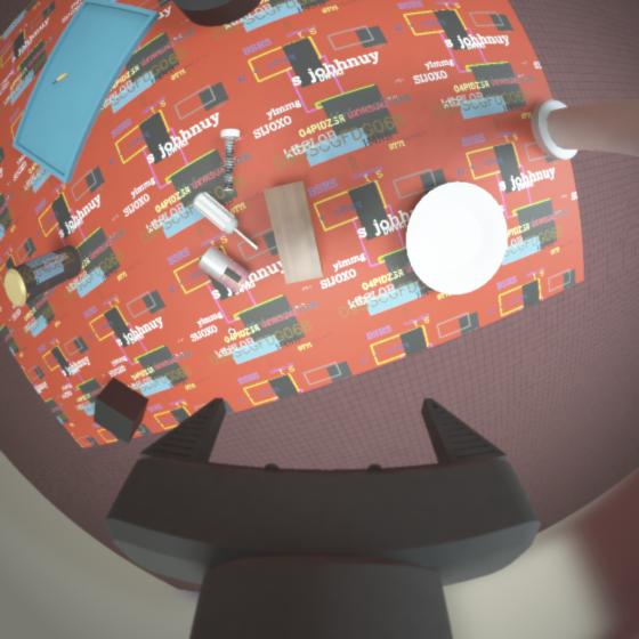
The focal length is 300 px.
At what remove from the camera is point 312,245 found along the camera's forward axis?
314mm

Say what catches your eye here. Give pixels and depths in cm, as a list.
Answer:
- block (294,232): 30.8 cm
- plate (456,237): 35.8 cm
- bolt (228,155): 30.5 cm
- tray (87,90): 25.4 cm
- battery (224,269): 34.9 cm
- screwdriver (219,215): 33.1 cm

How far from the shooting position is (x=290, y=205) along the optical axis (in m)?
0.296

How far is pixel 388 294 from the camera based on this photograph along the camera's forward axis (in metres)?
0.396

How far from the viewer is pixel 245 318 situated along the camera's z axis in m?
0.411

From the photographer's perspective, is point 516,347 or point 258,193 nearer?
point 258,193

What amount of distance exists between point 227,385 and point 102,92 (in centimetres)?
49.0

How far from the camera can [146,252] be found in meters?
0.368

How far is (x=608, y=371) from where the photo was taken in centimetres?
139.4

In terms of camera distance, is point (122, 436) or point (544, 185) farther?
point (122, 436)

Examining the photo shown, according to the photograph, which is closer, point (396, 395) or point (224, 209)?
point (224, 209)

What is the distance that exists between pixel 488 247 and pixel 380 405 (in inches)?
46.77

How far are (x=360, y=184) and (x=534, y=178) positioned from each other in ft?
0.854

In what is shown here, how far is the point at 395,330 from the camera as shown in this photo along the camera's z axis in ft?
1.373

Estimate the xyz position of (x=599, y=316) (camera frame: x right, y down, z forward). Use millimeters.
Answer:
(1631, -17, 1219)

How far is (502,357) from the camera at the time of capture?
1315 mm

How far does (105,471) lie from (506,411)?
292.7 centimetres

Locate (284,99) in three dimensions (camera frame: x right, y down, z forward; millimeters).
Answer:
(-41, -261, 291)
